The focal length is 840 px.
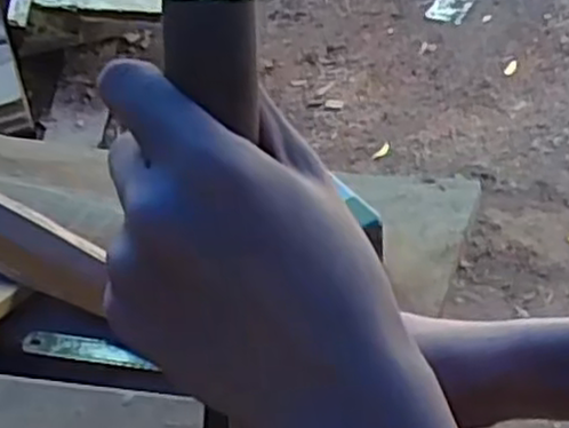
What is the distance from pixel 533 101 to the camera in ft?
6.70

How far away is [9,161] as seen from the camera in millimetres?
804

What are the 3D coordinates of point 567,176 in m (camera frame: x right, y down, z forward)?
(0.614, -0.081, 1.807)

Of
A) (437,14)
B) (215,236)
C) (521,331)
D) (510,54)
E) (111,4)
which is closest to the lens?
(215,236)

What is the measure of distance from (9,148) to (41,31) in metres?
1.49

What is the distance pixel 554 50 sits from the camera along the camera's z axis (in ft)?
7.30

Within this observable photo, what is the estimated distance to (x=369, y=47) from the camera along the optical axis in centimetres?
234.4

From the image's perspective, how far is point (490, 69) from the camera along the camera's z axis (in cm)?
219.4

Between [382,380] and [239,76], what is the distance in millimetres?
108

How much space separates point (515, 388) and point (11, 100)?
1.77m

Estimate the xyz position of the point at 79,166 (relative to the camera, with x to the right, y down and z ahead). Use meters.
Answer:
(-0.195, -0.045, 0.809)

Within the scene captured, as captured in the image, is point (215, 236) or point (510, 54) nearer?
point (215, 236)

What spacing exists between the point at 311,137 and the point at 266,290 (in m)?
1.76

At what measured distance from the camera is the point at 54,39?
88.58 inches

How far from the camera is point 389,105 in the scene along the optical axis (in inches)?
82.64

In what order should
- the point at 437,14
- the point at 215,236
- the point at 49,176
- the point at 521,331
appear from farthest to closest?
the point at 437,14 → the point at 49,176 → the point at 521,331 → the point at 215,236

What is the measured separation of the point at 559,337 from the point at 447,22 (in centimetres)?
216.8

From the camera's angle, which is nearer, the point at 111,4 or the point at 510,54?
the point at 111,4

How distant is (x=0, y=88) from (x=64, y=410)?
1.62 meters

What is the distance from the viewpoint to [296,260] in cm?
25.4

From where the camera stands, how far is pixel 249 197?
0.818 feet

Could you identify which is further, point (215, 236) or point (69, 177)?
point (69, 177)

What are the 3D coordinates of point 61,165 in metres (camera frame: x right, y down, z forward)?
(-0.211, -0.046, 0.804)
